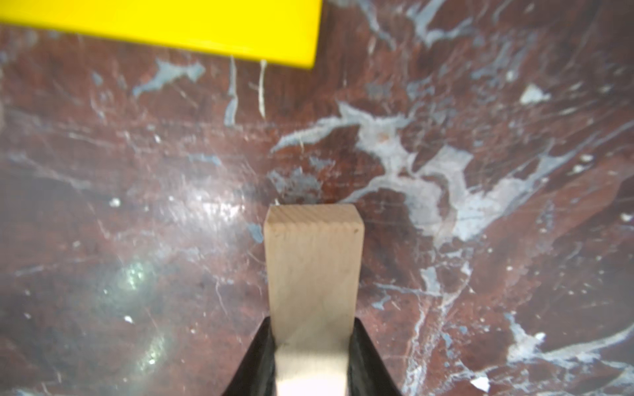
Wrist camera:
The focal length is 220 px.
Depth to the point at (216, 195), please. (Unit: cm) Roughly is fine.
8

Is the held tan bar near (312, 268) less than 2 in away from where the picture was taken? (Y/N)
N.

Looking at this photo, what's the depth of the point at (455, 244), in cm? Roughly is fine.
9

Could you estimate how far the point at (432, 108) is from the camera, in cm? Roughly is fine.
7

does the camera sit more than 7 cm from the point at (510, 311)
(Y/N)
Y.

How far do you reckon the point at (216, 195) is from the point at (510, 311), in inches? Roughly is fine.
6

